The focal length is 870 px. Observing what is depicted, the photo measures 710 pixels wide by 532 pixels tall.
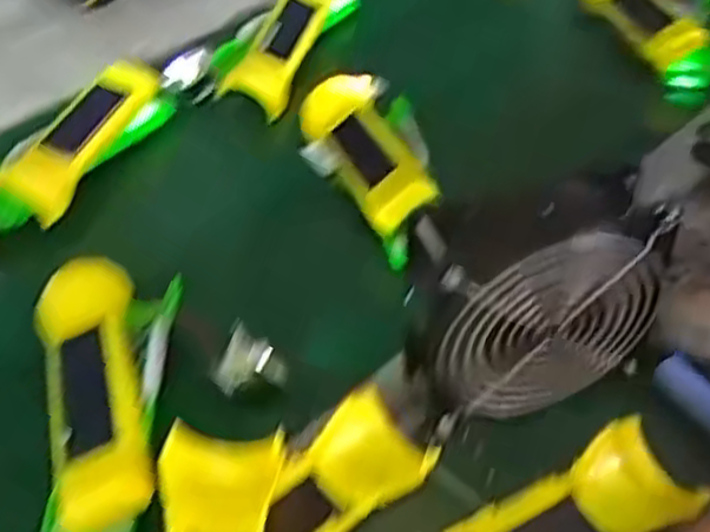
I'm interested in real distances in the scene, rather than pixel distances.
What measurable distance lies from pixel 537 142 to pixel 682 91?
0.38 m

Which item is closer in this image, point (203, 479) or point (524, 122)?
point (203, 479)

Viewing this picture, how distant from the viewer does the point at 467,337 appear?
1.306 feet

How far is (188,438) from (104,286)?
127mm

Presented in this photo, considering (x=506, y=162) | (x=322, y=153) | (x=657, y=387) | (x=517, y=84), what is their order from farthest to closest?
(x=506, y=162), (x=517, y=84), (x=322, y=153), (x=657, y=387)

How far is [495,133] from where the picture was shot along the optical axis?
1081 millimetres

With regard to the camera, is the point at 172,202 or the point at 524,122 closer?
the point at 172,202

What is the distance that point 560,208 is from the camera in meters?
0.40

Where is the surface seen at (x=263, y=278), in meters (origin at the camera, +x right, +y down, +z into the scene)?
(-0.088, 0.012, 0.844)

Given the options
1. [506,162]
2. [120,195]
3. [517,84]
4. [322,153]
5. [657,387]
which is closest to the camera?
[657,387]

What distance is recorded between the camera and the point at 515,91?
1.00 meters

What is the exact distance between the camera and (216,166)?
0.77 m

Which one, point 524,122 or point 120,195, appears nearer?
point 120,195

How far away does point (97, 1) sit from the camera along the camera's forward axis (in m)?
0.82

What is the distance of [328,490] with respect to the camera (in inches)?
16.13

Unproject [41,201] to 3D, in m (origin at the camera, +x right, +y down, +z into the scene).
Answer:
(-0.203, -0.042, 0.565)

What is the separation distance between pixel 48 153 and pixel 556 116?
63.3 centimetres

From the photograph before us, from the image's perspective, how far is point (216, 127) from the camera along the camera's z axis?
0.74 metres

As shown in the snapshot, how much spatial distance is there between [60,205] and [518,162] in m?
0.68

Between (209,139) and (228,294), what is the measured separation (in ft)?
0.57

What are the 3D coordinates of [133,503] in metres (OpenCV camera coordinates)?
(-0.099, 0.107, 0.394)

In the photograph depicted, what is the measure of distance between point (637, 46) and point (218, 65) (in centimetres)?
34.8

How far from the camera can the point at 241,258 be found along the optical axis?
83.5cm
